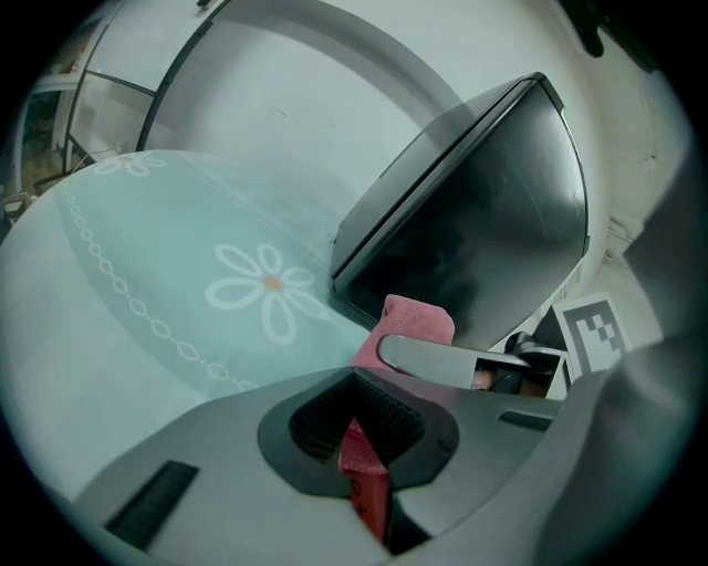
[request] How much distance separates the camera from the cloth at column 419, row 321 (cm)? Leave out the unit. Answer "skip" if you can't see it.
[reply] 13.0
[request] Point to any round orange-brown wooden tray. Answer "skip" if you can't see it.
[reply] skip
